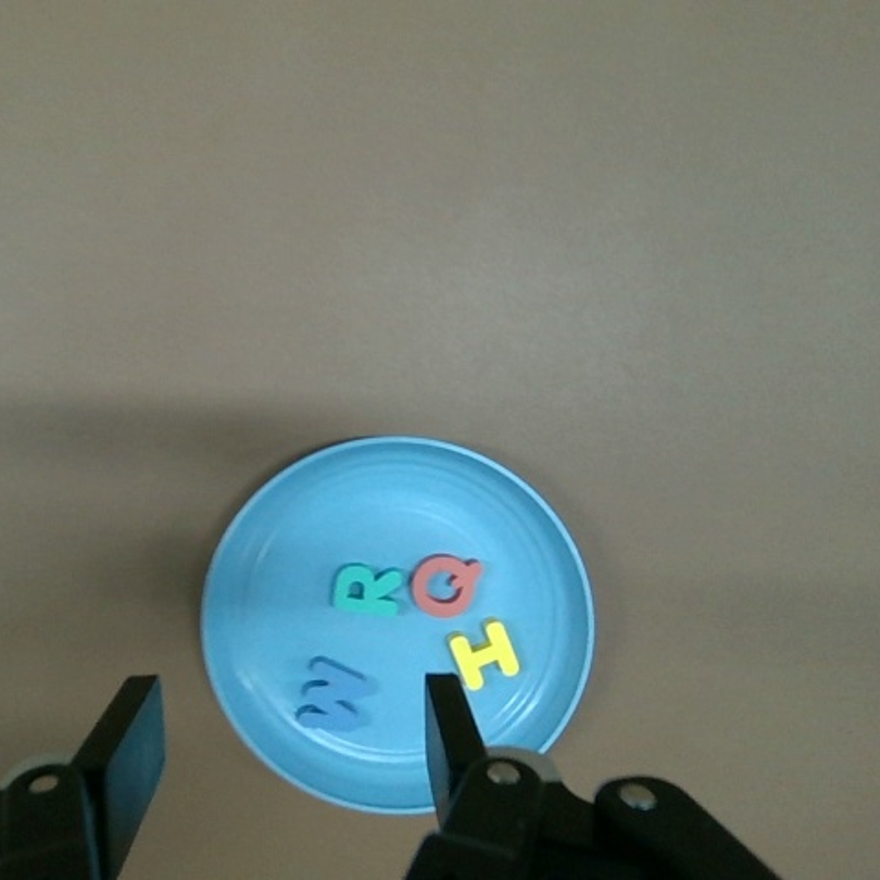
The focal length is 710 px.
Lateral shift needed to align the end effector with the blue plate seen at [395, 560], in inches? 1.7 in to the right
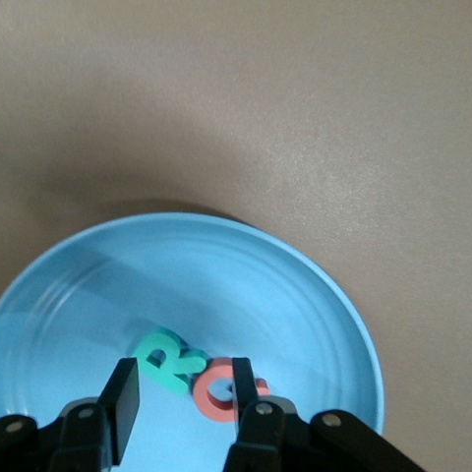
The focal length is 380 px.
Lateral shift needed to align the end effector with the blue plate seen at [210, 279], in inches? 0.5 in to the right
